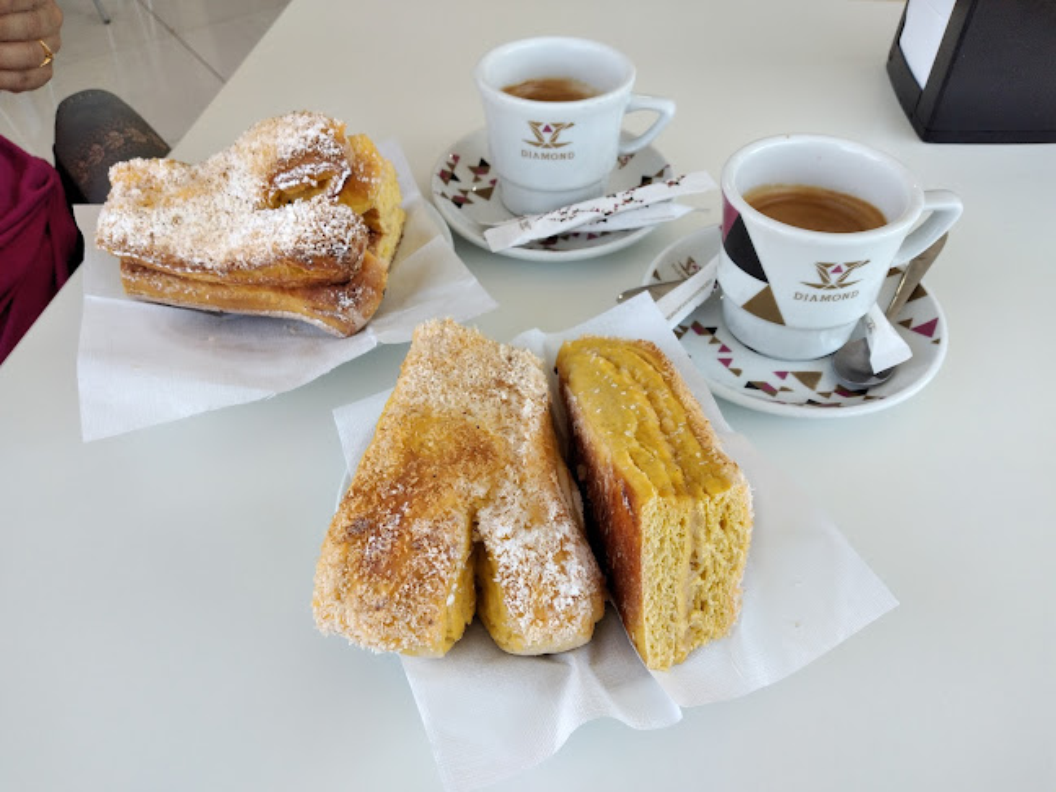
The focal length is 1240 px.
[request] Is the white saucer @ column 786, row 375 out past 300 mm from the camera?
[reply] yes
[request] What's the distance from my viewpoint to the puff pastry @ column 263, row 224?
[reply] 46.8 cm.
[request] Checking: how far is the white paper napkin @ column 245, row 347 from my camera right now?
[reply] 47.2 cm or so.
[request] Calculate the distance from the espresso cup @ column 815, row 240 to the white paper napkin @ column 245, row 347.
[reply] Straight line: 21.4 cm.
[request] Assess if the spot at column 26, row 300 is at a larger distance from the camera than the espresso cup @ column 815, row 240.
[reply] yes
